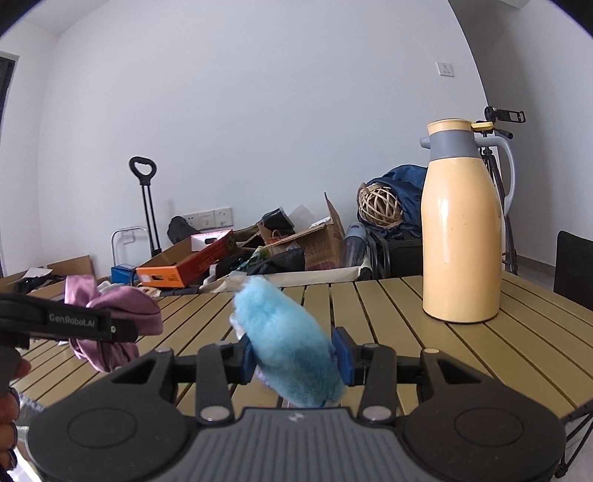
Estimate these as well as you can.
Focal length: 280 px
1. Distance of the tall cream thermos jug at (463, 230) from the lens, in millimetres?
341 mm
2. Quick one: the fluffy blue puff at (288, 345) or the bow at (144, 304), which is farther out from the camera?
The bow
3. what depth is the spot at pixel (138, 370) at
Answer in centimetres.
7.4 cm
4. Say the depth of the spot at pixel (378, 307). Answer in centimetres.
49.7 cm
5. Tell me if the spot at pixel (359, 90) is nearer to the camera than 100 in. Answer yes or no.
Yes
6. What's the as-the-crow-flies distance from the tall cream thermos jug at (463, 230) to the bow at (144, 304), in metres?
0.400 m
